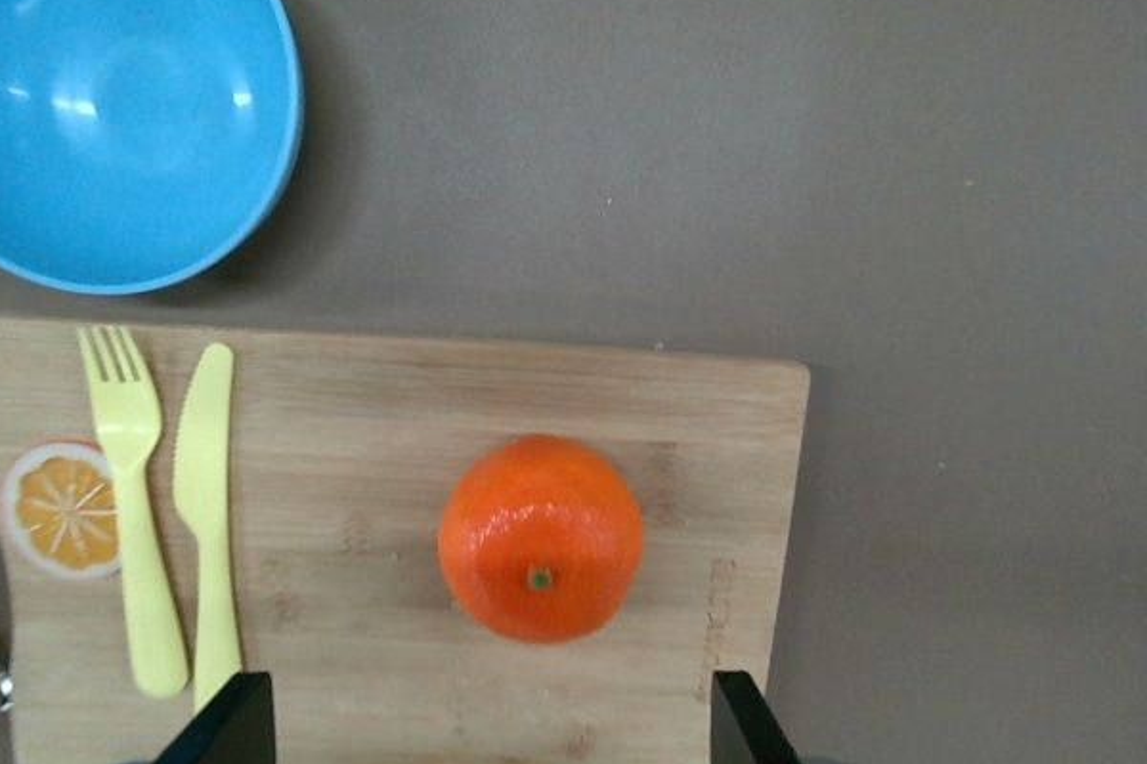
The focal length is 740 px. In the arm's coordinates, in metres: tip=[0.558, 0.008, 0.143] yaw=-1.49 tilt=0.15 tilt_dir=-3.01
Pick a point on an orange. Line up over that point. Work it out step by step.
Orange: pixel (541, 533)
Going straight down, the gripper lands at: (508, 526)
Gap right in the picture ≈ 0.012 m
Gap up in the picture ≈ -0.003 m
Picture right, in the arm's axes = (cos(yaw), sin(yaw)) = (cos(-1.49), sin(-1.49)) = (0.081, -0.997)
Picture up, in the arm's axes = (-sin(yaw), cos(yaw)) = (0.997, 0.081)
Move = gap right × picture right + gap up × picture up = 0.012 × (0.081, -0.997) + (-0.003) × (0.997, 0.081) = (-0.002, -0.012) m
Target = tip + move = (0.558, 0.008) + (-0.002, -0.012) = (0.556, -0.004) m
Distance to move = √((-0.002)² + (-0.012)²) = 0.012 m
Lined up to begin with (within 0.02 m)? 0.012 < 0.02, so yes
